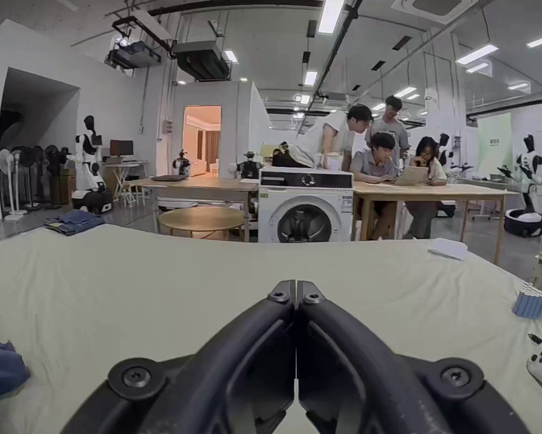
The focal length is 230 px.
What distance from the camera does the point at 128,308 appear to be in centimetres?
45.1

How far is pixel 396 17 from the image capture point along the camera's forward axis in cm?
392.6

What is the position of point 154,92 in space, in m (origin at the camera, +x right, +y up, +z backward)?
(-3.173, 3.124, -5.023)

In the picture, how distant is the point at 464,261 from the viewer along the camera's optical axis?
0.653 metres

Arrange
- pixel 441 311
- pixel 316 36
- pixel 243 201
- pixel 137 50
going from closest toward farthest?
pixel 441 311 → pixel 243 201 → pixel 137 50 → pixel 316 36

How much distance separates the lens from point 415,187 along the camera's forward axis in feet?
5.105

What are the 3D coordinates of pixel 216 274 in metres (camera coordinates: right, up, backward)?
(-0.164, -0.173, -0.676)

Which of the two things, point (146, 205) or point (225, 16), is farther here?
point (225, 16)

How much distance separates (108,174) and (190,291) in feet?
14.991

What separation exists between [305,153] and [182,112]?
533.8cm

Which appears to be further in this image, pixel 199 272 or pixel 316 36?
pixel 316 36

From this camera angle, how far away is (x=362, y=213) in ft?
4.853

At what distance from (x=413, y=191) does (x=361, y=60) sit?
848.0 cm

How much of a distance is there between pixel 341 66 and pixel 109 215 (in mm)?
9121

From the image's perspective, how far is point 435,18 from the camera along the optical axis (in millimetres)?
1894

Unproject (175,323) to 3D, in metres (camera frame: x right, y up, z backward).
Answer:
(-0.201, -0.228, -0.437)

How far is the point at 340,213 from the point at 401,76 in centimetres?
789.8

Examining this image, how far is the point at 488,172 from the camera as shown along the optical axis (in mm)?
3188

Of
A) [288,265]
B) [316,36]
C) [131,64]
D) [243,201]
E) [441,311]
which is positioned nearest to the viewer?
[441,311]

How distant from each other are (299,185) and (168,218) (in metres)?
1.104

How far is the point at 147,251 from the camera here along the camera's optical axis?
781 millimetres

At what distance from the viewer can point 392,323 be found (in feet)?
1.394

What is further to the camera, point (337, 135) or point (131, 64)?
point (131, 64)
